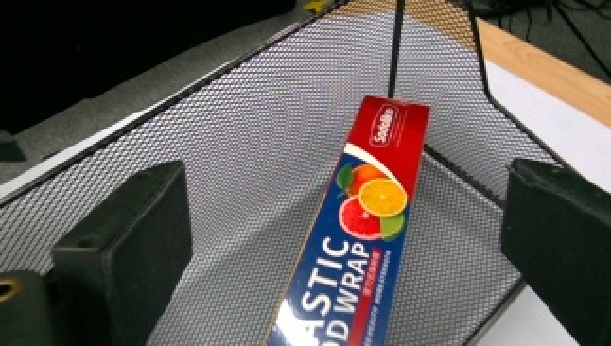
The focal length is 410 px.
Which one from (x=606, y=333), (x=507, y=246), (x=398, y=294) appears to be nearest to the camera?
(x=606, y=333)

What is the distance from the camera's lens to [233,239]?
13.32 inches

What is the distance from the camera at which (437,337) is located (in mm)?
278

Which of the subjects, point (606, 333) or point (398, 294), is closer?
point (606, 333)

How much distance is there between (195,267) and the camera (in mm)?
327

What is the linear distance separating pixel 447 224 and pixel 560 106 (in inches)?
7.12

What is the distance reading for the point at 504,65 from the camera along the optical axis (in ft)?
1.439

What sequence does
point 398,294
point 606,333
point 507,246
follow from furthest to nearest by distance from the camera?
point 398,294, point 507,246, point 606,333

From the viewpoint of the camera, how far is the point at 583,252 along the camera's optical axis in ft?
0.236

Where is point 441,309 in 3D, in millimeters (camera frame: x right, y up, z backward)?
(94, -94, -287)

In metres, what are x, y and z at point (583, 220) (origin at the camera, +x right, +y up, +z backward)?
(0.049, -0.008, -0.071)

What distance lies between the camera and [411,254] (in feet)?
1.018

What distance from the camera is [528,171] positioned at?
3.46 inches

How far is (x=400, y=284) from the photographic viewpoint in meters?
0.297

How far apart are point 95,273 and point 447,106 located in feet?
0.945

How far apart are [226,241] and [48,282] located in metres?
0.278

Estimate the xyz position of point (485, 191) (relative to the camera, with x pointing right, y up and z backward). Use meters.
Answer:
(0.145, -0.015, -0.329)

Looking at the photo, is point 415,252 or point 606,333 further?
point 415,252

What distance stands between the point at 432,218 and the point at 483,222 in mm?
39

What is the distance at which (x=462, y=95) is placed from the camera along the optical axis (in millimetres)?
289
